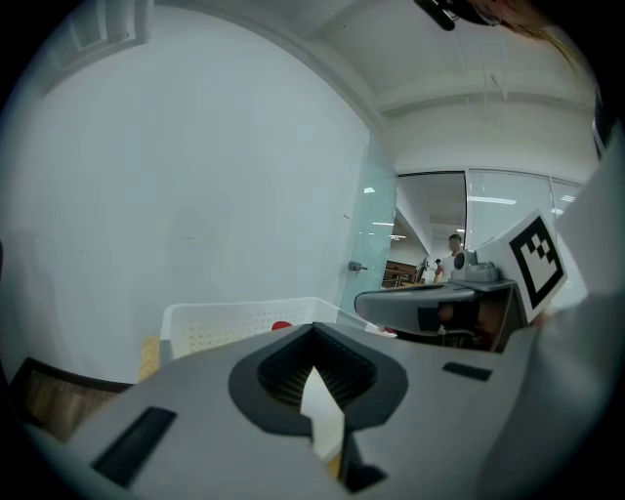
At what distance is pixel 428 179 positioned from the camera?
2.367 meters

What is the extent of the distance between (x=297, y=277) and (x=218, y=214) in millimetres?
623

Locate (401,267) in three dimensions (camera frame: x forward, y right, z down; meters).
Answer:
(4.565, 3.007, 0.563)

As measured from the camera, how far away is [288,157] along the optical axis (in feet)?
2.675

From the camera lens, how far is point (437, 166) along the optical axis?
1.428 m

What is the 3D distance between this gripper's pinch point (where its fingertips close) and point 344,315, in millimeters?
272

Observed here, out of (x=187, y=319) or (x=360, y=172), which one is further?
(x=360, y=172)

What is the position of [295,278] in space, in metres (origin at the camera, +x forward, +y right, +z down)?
(0.988, -0.122, 0.193)

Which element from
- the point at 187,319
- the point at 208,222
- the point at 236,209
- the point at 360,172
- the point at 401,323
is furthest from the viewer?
the point at 360,172

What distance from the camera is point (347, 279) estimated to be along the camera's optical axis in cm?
125.9

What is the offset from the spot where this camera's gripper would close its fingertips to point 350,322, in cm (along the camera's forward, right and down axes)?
(22.3, 8.2, 12.3)

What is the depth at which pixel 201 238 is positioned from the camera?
0.588m

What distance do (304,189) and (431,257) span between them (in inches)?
213.27

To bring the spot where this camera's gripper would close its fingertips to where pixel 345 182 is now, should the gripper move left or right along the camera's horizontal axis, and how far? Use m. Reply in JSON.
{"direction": "right", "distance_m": 0.267}

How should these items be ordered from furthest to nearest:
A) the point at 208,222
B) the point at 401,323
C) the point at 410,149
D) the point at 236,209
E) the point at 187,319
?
the point at 410,149 > the point at 236,209 > the point at 208,222 > the point at 187,319 > the point at 401,323

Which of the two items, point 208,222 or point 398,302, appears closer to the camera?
point 398,302

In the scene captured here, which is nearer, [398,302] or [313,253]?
[398,302]

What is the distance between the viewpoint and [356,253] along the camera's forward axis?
1.314m

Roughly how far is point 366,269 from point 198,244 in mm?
1349

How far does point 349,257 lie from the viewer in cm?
138.5

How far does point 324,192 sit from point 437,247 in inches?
208.01

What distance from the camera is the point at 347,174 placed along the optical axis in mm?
1196

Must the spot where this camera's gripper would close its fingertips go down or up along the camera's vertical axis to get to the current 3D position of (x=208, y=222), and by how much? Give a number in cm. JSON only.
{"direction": "up", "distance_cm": 18.6}

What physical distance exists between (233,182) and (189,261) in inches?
17.09

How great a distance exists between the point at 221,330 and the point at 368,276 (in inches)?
60.84

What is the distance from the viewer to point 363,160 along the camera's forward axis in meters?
1.347

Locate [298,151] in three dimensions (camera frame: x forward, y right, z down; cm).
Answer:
(85.1, -9.7, -64.2)
